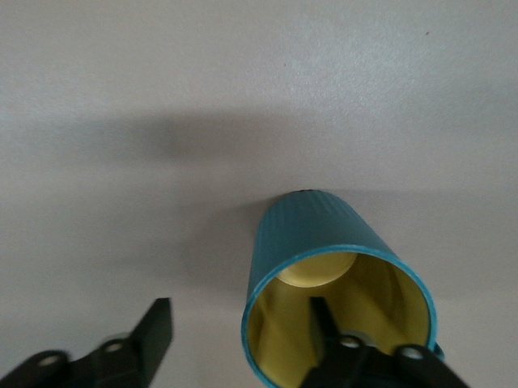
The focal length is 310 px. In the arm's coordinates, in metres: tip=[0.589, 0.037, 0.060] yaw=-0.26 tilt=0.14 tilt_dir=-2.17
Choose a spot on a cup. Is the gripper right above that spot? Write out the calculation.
Cup: pixel (336, 271)
Going straight down, the gripper lands at: (248, 259)
Gap right in the picture ≈ 0.061 m
Gap up in the picture ≈ -0.009 m
Picture right, in the arm's axes = (cos(yaw), sin(yaw)) = (cos(-0.26), sin(-0.26)) = (0.966, -0.257)
Picture up, in the arm's axes = (-sin(yaw), cos(yaw)) = (0.257, 0.966)
Move = gap right × picture right + gap up × picture up = 0.061 × (0.966, -0.257) + (-0.009) × (0.257, 0.966) = (0.057, -0.024) m
New position = tip + move = (0.589, 0.037) + (0.057, -0.024) = (0.646, 0.013) m
Distance to move = √(0.057² + (-0.024)²) = 0.062 m
Lined up (within 0.02 m)? 0.062 ≥ 0.02, so no
